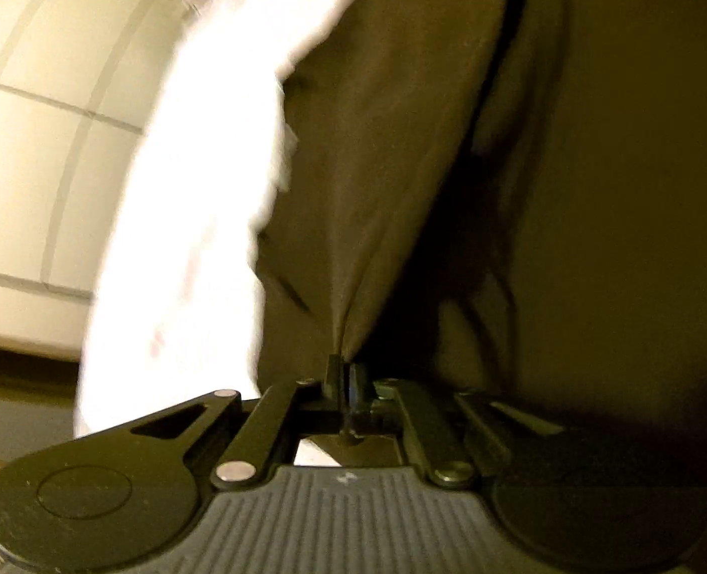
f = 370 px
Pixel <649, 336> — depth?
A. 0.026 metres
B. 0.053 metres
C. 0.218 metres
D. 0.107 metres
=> D.
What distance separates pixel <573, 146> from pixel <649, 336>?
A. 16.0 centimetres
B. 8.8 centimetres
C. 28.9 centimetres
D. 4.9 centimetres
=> B.
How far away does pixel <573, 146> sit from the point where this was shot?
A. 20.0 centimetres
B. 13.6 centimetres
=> B.
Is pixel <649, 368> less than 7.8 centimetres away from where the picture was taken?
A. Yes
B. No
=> B.
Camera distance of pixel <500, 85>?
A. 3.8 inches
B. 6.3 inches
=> B.
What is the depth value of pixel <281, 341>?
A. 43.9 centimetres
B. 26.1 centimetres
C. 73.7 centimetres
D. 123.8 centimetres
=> B.
